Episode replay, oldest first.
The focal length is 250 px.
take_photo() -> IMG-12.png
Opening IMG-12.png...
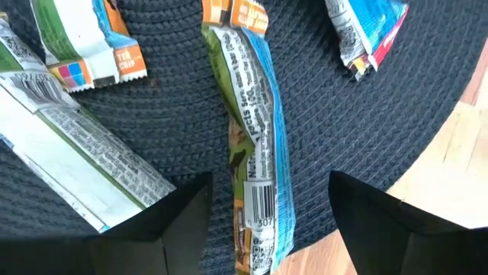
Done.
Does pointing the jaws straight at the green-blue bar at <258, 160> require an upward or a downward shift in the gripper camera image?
up
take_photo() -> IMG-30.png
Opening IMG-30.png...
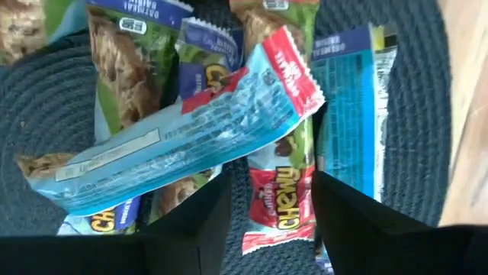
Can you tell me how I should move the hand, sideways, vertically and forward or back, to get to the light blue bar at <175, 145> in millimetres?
left 36 millimetres, up 22 millimetres, back 14 millimetres
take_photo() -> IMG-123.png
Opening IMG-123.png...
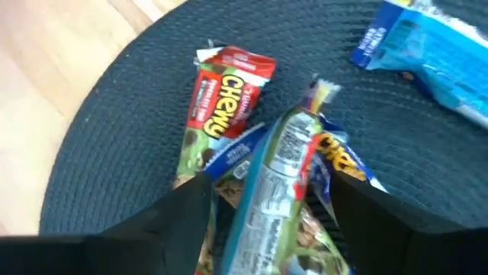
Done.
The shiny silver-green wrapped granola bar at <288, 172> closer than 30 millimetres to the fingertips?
yes
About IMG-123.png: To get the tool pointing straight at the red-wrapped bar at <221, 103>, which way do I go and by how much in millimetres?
left 24 millimetres, up 28 millimetres
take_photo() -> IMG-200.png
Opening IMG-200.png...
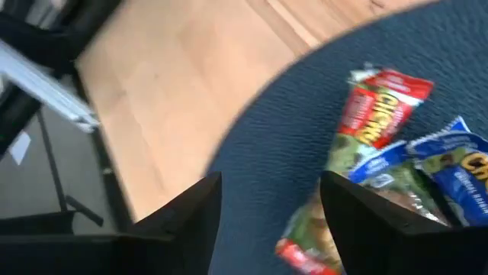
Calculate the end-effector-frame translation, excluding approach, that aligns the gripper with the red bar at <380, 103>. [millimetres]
right 67 millimetres, up 24 millimetres
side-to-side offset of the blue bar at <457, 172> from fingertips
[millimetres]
right 95 millimetres
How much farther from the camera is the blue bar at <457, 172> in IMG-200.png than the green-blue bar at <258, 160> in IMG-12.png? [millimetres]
29 millimetres
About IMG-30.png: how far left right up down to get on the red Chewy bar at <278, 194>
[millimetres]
right 2 millimetres, down 3 millimetres
